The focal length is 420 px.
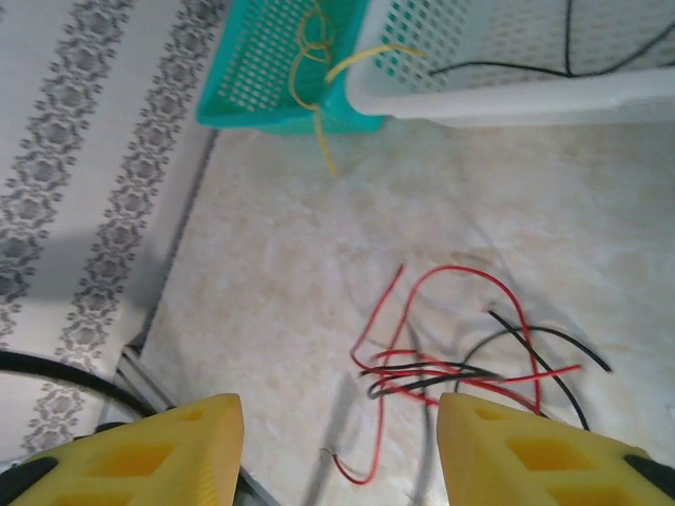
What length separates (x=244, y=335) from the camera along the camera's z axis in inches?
20.28

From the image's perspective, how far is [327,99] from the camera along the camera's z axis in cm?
34.9

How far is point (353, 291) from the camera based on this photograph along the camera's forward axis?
41.6 cm

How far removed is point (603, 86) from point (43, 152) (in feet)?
2.29

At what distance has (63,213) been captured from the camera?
63.7 centimetres

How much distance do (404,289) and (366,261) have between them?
0.182 ft

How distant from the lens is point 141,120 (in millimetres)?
689

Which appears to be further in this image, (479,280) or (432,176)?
(432,176)

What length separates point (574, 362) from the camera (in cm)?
27.4

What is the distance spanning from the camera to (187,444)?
0.07m

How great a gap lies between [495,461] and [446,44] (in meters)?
0.40

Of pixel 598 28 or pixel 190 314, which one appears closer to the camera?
pixel 598 28

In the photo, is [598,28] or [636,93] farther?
[598,28]

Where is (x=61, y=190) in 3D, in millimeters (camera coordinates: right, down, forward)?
(-424, -103, 630)

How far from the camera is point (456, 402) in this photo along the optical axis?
0.08 meters

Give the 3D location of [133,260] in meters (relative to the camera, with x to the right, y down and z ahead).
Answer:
(-0.358, 0.006, 0.723)

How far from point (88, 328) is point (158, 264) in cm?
15.5

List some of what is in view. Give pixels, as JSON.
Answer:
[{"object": "yellow cable", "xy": [292, 82]}, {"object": "teal basket", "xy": [265, 111]}]
